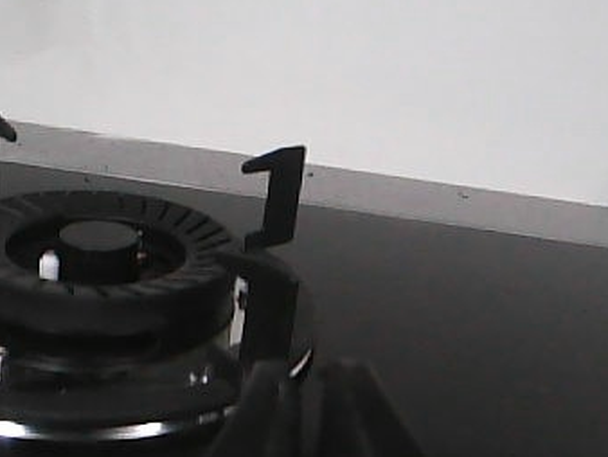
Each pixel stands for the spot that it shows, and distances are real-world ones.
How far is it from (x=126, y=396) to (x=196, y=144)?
1.078ft

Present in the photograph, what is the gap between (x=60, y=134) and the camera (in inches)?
23.49

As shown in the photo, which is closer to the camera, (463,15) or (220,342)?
(220,342)

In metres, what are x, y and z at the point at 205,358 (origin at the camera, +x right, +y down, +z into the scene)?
(-0.035, 0.047, 0.325)

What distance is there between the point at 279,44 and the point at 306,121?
0.056 m

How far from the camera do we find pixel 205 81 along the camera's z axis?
0.592 metres

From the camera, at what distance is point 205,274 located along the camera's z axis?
0.337 metres

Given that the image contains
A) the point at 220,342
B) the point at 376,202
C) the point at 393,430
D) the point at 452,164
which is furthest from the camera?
the point at 452,164

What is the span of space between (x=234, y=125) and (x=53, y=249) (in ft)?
0.877

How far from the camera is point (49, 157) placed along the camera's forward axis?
1.814ft

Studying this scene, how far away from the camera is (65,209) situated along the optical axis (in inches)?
14.81

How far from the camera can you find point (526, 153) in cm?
60.3

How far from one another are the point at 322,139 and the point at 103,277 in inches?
11.49

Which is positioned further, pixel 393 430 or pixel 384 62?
pixel 384 62

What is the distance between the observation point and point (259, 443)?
9.0cm

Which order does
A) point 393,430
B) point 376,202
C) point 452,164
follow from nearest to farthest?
point 393,430 → point 376,202 → point 452,164

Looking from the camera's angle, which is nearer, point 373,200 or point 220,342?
point 220,342

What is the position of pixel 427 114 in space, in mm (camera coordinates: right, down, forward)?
(84, -77, 596)

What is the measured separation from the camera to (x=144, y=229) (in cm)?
37.8

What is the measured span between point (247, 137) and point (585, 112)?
0.229m

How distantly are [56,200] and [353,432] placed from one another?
12.31 inches

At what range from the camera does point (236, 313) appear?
0.353 meters

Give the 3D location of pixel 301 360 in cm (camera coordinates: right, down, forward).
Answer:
(-0.1, 5.1, 34.7)
